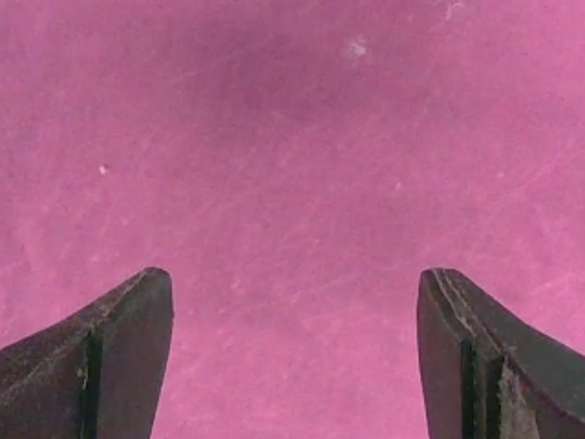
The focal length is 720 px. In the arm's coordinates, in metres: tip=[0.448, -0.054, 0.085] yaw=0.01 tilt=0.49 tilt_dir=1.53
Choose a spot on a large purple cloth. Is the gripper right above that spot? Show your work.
Large purple cloth: at (94, 22)
Where the gripper would land: (291, 167)
Offset right in the image: about -0.053 m
Offset up in the image: about 0.043 m
Image right, in the arm's axes = (cos(yaw), sin(yaw)) = (cos(0.01), sin(0.01)) = (1.000, 0.010)
Image up, in the arm's axes = (-sin(yaw), cos(yaw)) = (-0.010, 1.000)
Move = offset right * image right + offset up * image up = -0.053 * (1.000, 0.010) + 0.043 * (-0.010, 1.000) = (-0.053, 0.042) m
Target = tip + move = (0.448, -0.054) + (-0.053, 0.042) = (0.395, -0.012) m
Distance to move = sqrt((-0.053)^2 + 0.042^2) = 0.068 m
Lined up (within 0.02 m)? 0.068 >= 0.02, so no
